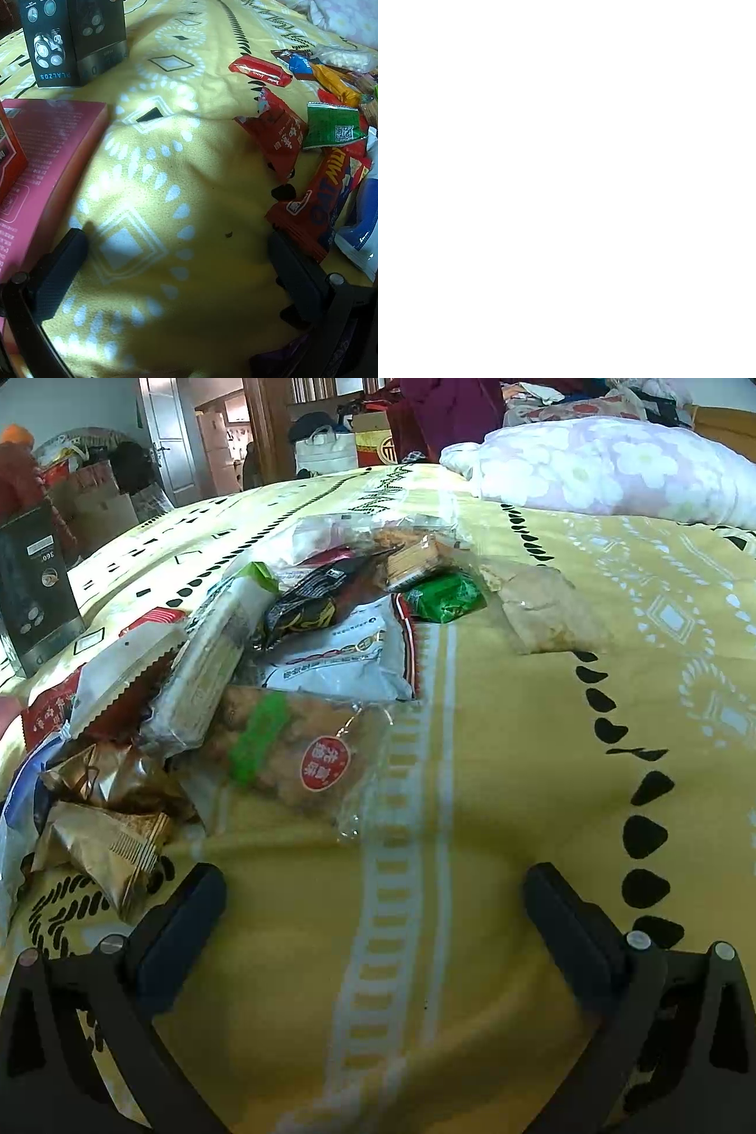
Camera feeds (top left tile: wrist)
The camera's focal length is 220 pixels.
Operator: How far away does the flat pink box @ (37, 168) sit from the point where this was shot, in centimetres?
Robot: The depth is 10.3 cm.
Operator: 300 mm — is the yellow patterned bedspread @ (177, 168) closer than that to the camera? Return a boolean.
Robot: true
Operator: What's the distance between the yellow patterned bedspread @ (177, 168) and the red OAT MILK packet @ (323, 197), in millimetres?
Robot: About 83 mm apart.
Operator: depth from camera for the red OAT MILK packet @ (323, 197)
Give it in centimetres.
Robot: It's roughly 10.0 cm from the lens.
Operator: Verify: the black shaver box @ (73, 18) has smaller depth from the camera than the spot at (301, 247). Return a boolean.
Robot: false
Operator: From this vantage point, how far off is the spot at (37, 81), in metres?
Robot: I'd say 0.168 m.
